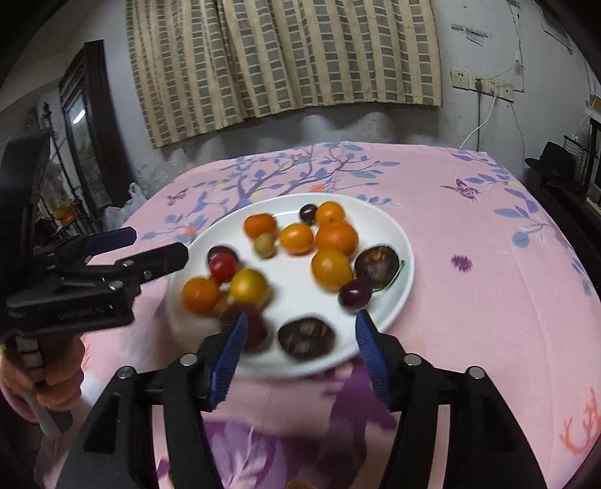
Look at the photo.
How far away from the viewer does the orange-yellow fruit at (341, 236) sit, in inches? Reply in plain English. The orange-yellow fruit at (341, 236) lies at roughly 8.9 in from the camera.
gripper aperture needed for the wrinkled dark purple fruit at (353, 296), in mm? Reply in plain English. The wrinkled dark purple fruit at (353, 296) is approximately 28 mm in width.
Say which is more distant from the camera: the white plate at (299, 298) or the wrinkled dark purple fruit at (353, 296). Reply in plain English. Of the white plate at (299, 298) and the wrinkled dark purple fruit at (353, 296), the camera is farther from the white plate.
